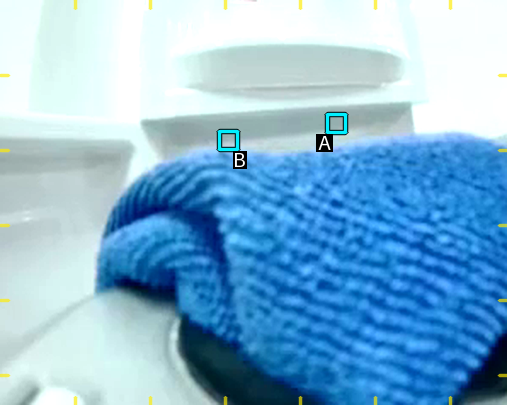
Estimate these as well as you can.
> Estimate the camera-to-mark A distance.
251 mm
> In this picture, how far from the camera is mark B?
250 mm
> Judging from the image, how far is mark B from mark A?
112 mm
